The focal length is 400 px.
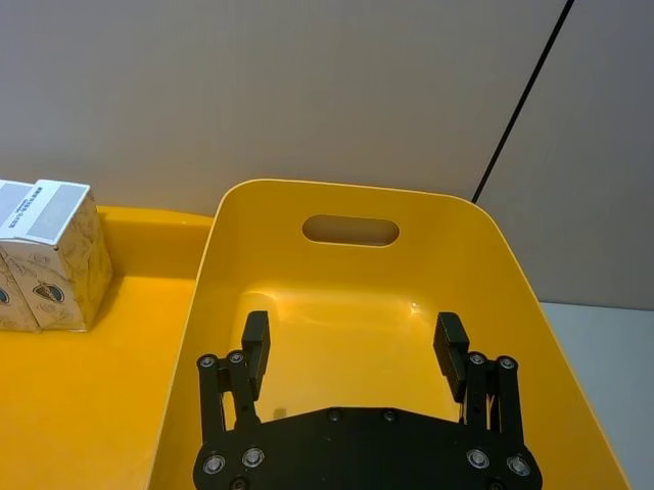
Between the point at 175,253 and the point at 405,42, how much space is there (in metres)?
0.242

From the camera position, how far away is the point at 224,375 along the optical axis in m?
0.144

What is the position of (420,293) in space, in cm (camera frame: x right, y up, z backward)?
(8.6, -4.6, -37.8)

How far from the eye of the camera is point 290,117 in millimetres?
274

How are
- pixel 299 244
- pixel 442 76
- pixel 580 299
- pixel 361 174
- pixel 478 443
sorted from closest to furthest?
pixel 478 443, pixel 442 76, pixel 361 174, pixel 299 244, pixel 580 299

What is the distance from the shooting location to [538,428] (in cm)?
23.5

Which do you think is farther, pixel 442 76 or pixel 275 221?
pixel 275 221

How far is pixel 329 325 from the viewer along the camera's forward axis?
0.357m

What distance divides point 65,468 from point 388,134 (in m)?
0.304

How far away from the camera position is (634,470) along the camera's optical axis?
0.307 m

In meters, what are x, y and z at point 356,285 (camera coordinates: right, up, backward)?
(0.026, -0.038, -0.376)

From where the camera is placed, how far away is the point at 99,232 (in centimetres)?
30.9

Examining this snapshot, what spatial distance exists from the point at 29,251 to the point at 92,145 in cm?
8.7

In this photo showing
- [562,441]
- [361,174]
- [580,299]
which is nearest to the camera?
[562,441]

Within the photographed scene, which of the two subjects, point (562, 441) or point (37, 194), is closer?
point (562, 441)

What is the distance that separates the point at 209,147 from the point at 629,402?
41.0 centimetres

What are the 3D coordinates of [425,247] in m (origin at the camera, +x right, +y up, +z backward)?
(0.084, -0.002, -0.350)

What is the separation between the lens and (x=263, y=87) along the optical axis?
258 millimetres

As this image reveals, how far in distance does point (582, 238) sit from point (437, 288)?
5.28 inches

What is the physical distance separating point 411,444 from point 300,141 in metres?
0.222

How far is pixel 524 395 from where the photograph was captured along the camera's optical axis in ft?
0.819

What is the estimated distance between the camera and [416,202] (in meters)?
0.320

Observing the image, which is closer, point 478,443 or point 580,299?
point 478,443
